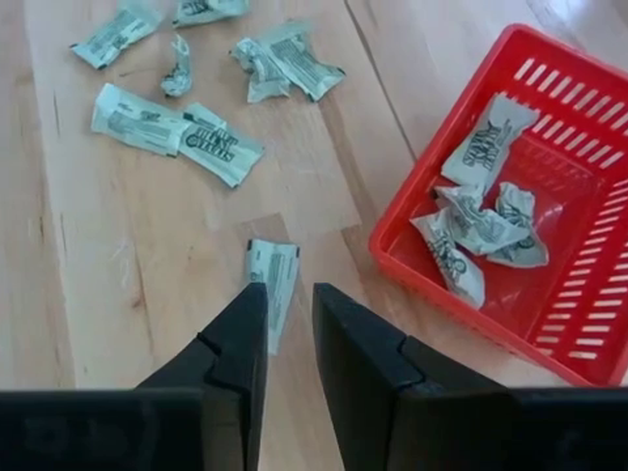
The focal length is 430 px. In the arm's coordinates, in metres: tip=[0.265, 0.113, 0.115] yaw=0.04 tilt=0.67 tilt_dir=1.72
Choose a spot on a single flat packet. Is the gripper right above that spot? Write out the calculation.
Single flat packet: at (271, 272)
Where the gripper would land: (300, 338)
Gap right in the image ~ -0.016 m
Gap up in the image ~ 0.036 m
Image right, in the arm's axes = (cos(yaw), sin(yaw)) = (cos(0.04), sin(0.04)) = (0.999, 0.040)
Image up, in the arm's axes = (-sin(yaw), cos(yaw)) = (-0.040, 0.999)
Move = gap right * image right + gap up * image up = -0.016 * (0.999, 0.040) + 0.036 * (-0.040, 0.999) = (-0.017, 0.035) m
New position = tip + move = (0.265, 0.113) + (-0.017, 0.035) = (0.248, 0.148) m
Length of the move = sqrt((-0.017)**2 + 0.035**2) = 0.039 m
Lined up (within 0.02 m)? 0.039 >= 0.02, so no
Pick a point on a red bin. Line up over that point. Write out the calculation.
Red bin: at (614, 295)
Where the gripper would land: (300, 338)
Gap right in the image ~ 0.144 m
Gap up in the image ~ 0.016 m
Image right, in the arm's axes = (cos(yaw), sin(yaw)) = (cos(0.04), sin(0.04)) = (0.999, 0.040)
Image up, in the arm's axes = (-sin(yaw), cos(yaw)) = (-0.040, 0.999)
Move = gap right * image right + gap up * image up = 0.144 * (0.999, 0.040) + 0.016 * (-0.040, 0.999) = (0.143, 0.022) m
New position = tip + move = (0.265, 0.113) + (0.143, 0.022) = (0.408, 0.135) m
Length of the move = sqrt(0.143**2 + 0.022**2) = 0.145 m
Lined up before moving (within 0.02 m)? 0.145 >= 0.02, so no
